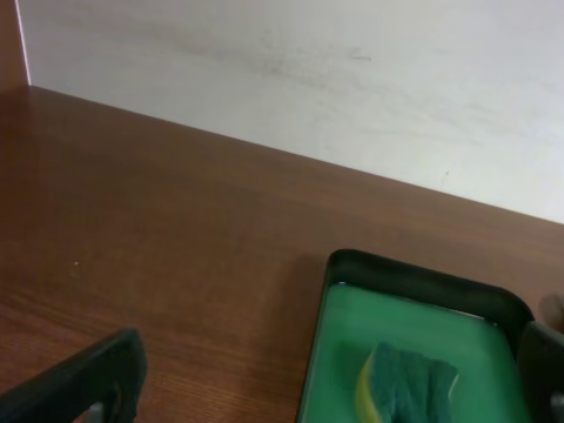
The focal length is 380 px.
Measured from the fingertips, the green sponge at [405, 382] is 19 cm away.
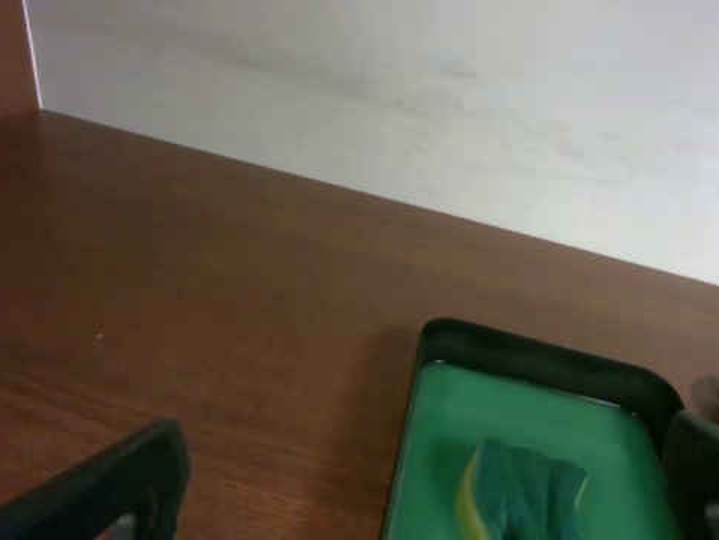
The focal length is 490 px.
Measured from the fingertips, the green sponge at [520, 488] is 19 cm away.
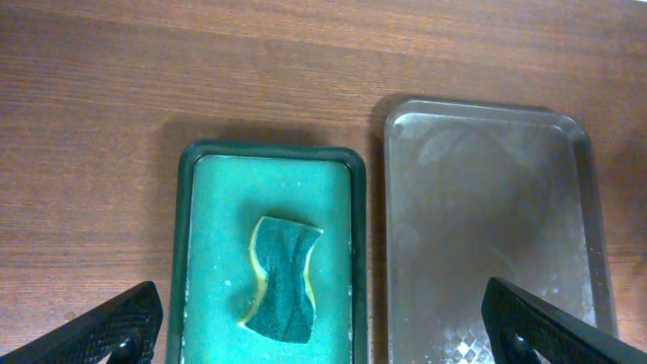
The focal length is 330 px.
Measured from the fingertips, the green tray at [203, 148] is 28 cm away.
